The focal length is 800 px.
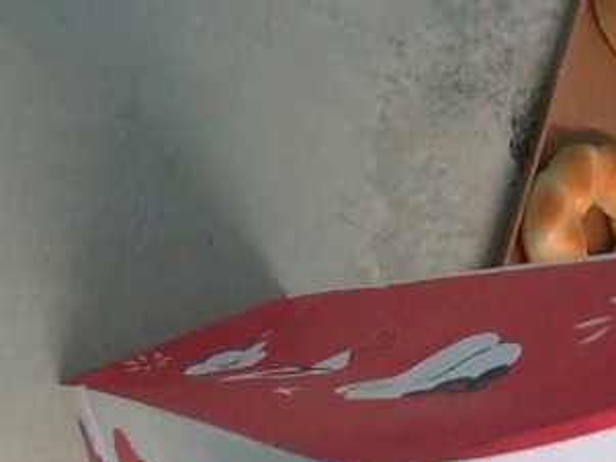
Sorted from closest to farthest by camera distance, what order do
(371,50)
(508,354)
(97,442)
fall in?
(508,354) < (97,442) < (371,50)

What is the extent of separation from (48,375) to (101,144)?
0.099m

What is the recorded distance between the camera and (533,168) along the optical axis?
435 mm

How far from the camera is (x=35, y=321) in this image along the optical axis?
1.053ft

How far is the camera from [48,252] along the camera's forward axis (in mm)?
327

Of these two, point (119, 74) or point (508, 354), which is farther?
point (119, 74)

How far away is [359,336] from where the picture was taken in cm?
19.8

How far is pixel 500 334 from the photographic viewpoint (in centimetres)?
15.4

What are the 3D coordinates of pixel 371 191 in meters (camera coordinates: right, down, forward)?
(0.032, -0.019, 0.399)

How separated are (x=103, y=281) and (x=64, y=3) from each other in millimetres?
118

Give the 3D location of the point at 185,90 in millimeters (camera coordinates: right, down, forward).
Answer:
(-54, -62, 363)

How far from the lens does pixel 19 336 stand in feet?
1.041

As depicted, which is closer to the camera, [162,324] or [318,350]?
[318,350]

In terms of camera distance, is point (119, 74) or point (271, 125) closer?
point (119, 74)

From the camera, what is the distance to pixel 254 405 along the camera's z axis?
0.156 meters

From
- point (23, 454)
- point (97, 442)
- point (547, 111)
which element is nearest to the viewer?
point (97, 442)

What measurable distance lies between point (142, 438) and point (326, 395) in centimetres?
8.2

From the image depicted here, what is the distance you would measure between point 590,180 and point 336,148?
0.464 feet

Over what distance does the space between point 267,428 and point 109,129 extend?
9.37 inches

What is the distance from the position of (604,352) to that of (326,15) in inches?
12.03

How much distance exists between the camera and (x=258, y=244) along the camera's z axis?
0.369 meters

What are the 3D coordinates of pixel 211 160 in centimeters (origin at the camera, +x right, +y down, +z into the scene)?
(-4.3, -3.1, 36.4)

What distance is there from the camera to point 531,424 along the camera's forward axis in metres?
0.105
